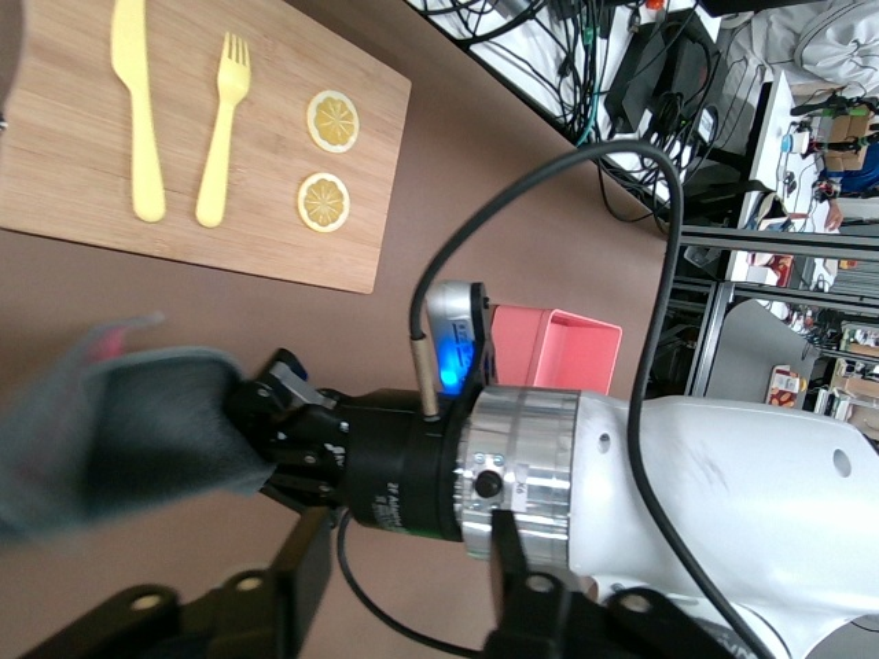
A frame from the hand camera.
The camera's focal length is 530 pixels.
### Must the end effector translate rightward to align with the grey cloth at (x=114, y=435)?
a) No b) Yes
a

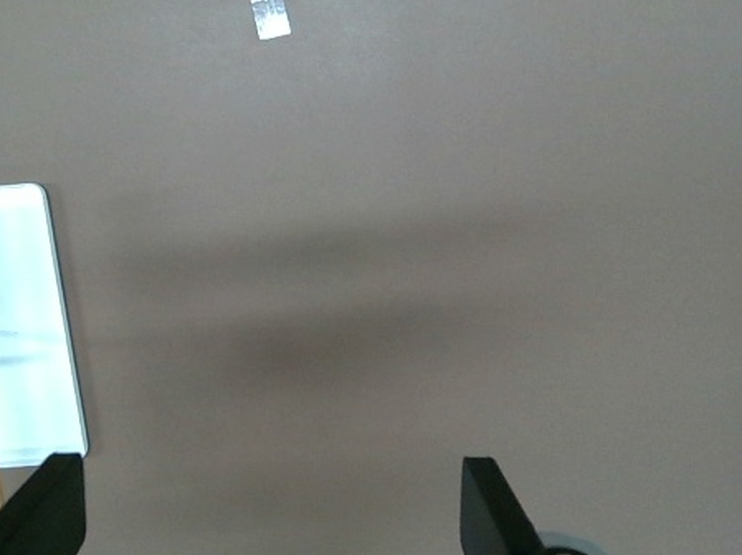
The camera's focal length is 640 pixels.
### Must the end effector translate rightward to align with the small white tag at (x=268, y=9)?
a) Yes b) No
b

